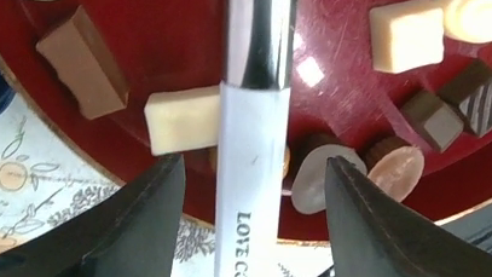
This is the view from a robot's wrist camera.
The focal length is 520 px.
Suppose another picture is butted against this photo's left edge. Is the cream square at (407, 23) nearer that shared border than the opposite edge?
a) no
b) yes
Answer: a) no
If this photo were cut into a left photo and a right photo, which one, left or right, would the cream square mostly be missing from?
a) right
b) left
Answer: b) left
